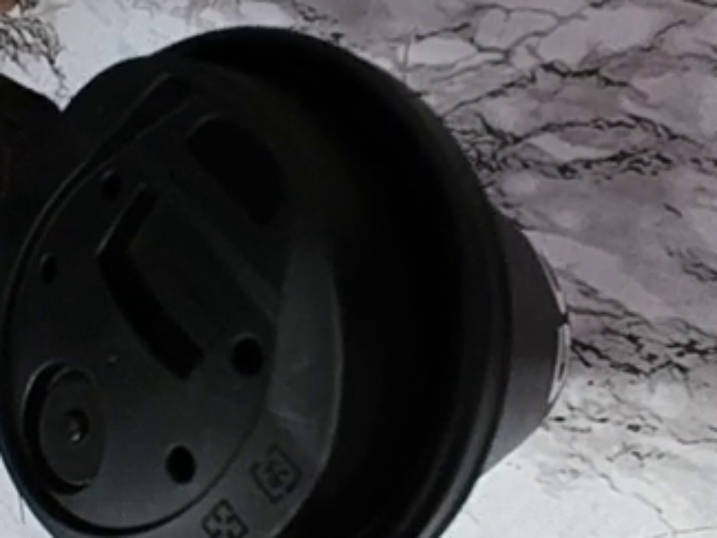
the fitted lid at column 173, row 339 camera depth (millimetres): 97
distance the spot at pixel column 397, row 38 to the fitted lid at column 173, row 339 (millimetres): 151
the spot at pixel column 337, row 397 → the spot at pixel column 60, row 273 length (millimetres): 50
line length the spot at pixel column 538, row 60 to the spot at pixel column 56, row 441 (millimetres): 156
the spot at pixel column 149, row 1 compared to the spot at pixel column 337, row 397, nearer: spot at pixel column 337, row 397
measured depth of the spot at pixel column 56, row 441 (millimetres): 105
